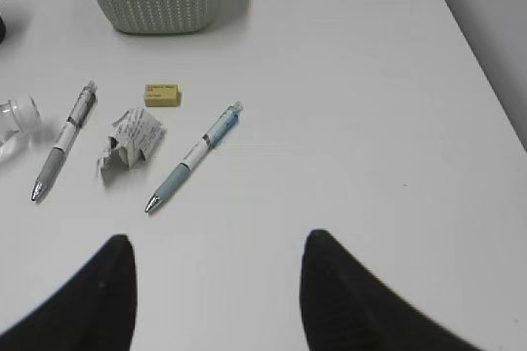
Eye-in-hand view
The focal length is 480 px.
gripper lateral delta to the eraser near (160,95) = Left 51 mm.
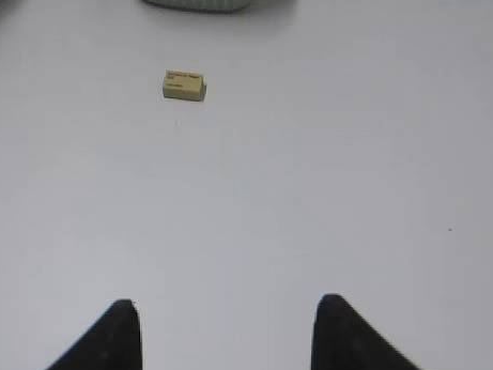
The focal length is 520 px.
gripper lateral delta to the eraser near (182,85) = Left 33 mm.
